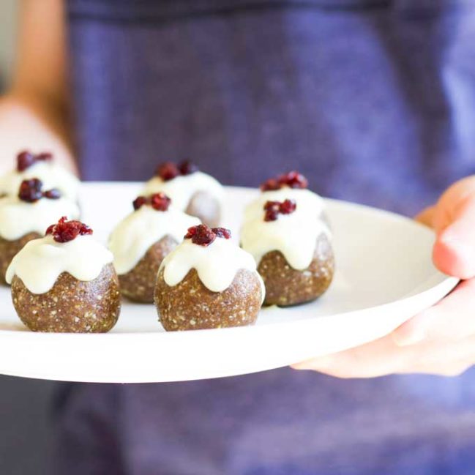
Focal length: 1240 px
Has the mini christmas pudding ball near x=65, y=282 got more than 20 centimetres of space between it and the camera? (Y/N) Y
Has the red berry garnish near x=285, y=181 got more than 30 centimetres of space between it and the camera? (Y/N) Y
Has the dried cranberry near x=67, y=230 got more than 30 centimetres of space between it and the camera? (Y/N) Y
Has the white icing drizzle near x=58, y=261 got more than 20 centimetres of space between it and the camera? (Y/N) Y
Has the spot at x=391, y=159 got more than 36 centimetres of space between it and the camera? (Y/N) Y
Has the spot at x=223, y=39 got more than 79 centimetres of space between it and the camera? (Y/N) N
